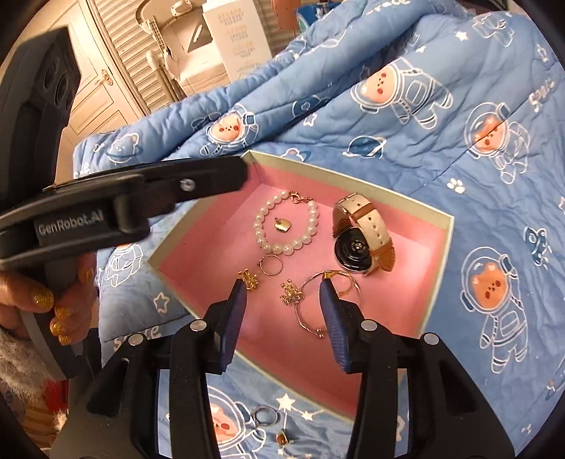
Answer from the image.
**Question:** From the camera's point of view, is the blue quilt @ (441, 148) or the spot at pixel (279, 150) farther away?
**Answer:** The spot at pixel (279, 150).

**Question:** From the camera's point of view, is the spot at pixel (393, 197) or the pink-lined box @ (446, 244) farther away?
**Answer:** The spot at pixel (393, 197).

**Question:** From the camera's point of view, is the spot at pixel (416, 243) or the spot at pixel (152, 105) farther away?
**Answer:** The spot at pixel (152, 105).

**Question:** From the camera's point of view, is the spot at pixel (348, 335) or the spot at pixel (243, 403) farther away?
**Answer:** The spot at pixel (243, 403).

**Question:** Please compute the straight-line distance between the blue quilt @ (441, 148) and the pink-lined box @ (446, 244).
**Answer:** 14.6 centimetres.

**Question:** I'd like the distance from the camera to the spot at pixel (402, 303).
**Answer:** 14.4 centimetres.

